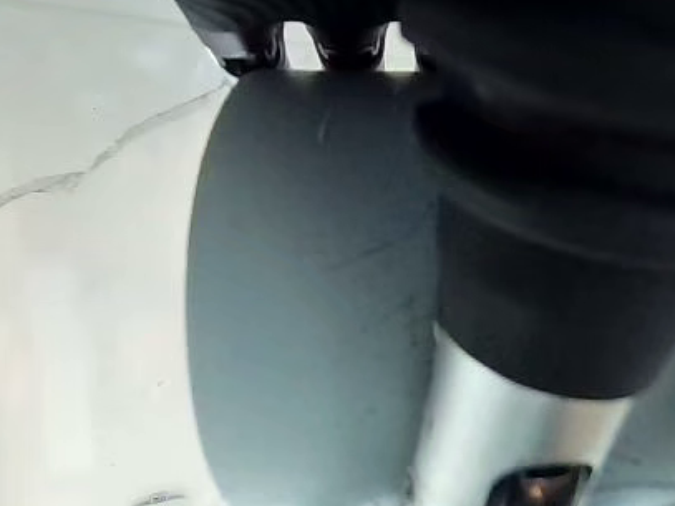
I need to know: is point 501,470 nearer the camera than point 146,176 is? Yep
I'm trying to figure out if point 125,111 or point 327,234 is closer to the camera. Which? Point 327,234
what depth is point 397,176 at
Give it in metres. Approx. 0.083 m
